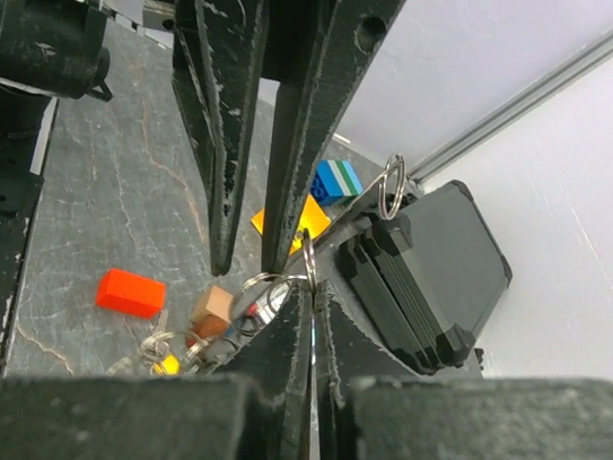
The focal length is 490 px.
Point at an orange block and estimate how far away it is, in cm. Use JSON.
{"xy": [130, 294], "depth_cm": 41.4}
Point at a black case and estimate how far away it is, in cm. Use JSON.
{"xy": [422, 266], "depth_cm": 62.5}
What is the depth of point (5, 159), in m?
0.411
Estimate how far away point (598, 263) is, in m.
0.767
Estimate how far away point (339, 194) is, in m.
0.716
